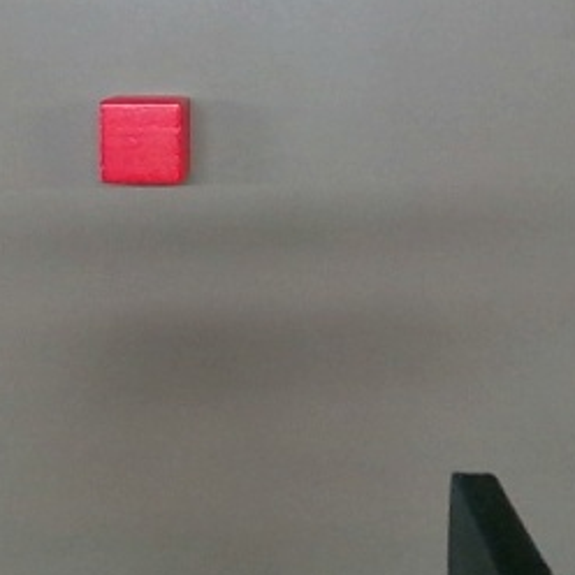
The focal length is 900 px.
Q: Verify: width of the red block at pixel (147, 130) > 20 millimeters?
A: yes
